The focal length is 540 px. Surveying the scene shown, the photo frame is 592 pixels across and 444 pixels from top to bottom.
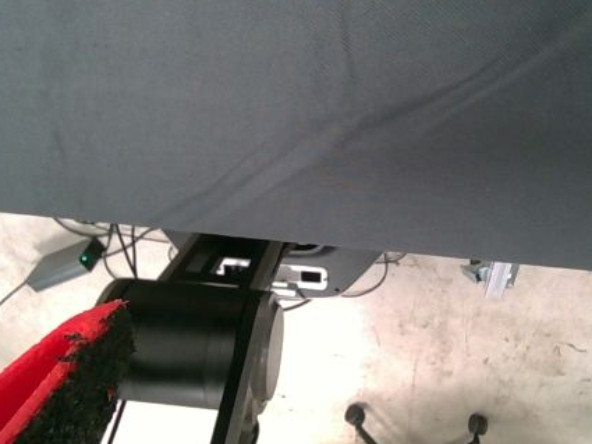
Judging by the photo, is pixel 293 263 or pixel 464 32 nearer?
pixel 464 32

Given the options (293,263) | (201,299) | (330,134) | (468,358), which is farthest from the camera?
(468,358)

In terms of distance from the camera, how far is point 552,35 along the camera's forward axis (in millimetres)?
171

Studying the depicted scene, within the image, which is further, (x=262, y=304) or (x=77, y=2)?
(x=262, y=304)

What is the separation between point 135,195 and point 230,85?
73 mm

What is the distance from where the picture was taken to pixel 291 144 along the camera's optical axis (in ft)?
0.705

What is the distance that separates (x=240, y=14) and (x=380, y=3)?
0.160 ft

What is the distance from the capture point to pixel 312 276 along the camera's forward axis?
1058 mm

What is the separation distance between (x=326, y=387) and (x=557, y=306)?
82.9 centimetres

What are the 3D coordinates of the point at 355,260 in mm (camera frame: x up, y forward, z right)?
(-72, 1008, 114)

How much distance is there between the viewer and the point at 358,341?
1716mm

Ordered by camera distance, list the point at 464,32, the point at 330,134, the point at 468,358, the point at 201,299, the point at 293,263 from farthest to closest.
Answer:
the point at 468,358 → the point at 293,263 → the point at 201,299 → the point at 330,134 → the point at 464,32

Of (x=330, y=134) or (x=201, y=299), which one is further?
(x=201, y=299)

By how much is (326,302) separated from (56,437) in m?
1.566

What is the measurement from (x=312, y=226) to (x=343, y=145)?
44 mm

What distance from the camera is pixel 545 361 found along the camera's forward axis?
164.5 cm

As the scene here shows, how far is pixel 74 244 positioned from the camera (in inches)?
61.91

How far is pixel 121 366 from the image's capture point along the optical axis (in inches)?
3.71

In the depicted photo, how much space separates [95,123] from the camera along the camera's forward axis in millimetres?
223

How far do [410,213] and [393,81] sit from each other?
2.41 inches

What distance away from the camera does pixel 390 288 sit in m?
1.540

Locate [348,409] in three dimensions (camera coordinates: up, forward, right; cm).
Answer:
(-66.8, 193.2, 19.2)

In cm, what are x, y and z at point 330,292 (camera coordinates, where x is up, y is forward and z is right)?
(-14.0, 107.7, 7.1)
